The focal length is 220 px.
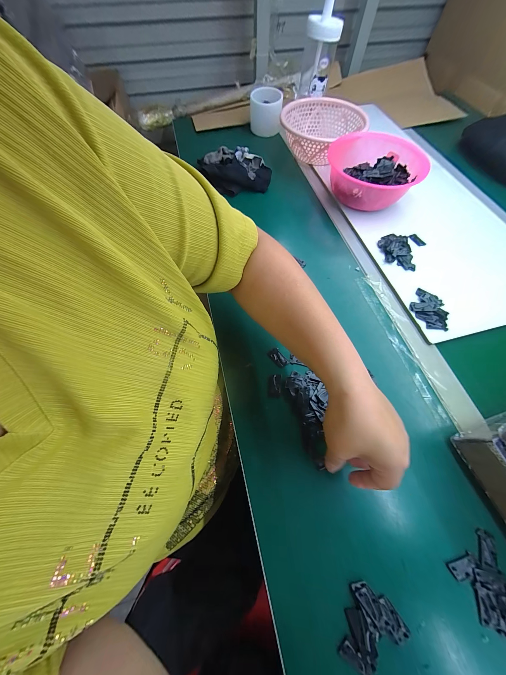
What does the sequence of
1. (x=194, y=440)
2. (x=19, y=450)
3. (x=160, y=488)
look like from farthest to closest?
(x=194, y=440), (x=160, y=488), (x=19, y=450)

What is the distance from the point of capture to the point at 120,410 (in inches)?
6.49

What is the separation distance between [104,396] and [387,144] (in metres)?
0.674

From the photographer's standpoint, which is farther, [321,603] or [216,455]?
[216,455]

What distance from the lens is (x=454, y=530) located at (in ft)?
0.847

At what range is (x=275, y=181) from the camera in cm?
52.4

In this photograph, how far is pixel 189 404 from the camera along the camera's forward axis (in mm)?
207

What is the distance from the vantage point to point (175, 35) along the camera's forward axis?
0.686 metres

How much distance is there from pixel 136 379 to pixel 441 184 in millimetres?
712

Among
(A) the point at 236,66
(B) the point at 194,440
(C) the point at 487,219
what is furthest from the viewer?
(A) the point at 236,66

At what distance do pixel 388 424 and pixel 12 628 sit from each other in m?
0.289

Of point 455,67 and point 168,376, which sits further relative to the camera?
point 455,67

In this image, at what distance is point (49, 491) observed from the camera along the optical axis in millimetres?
146

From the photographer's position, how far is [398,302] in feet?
1.274

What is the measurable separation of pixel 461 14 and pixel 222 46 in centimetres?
76.4

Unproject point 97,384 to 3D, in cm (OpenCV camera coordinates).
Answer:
(-10.9, 3.3, 15.4)

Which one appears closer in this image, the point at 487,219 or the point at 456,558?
the point at 456,558

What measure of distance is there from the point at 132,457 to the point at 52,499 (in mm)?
49

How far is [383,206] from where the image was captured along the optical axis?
450 mm

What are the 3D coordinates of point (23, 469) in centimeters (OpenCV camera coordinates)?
(-14.2, 8.1, 13.5)

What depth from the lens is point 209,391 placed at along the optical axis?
0.231m

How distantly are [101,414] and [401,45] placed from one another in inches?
56.58

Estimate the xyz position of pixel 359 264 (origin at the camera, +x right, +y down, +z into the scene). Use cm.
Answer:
(20.7, -14.1, 42.5)
